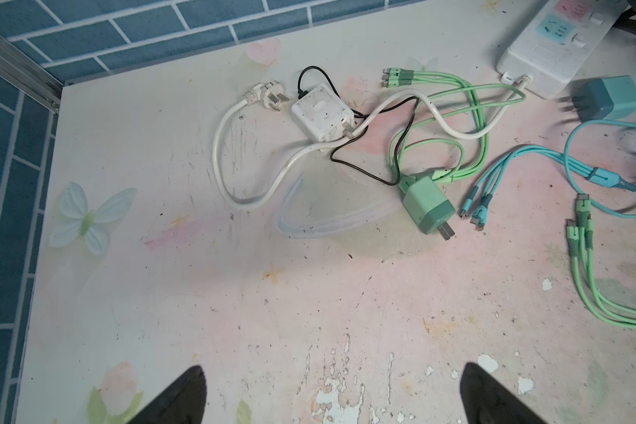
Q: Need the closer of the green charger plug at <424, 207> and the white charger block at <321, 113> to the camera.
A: The green charger plug.
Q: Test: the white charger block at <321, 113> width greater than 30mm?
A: Yes.
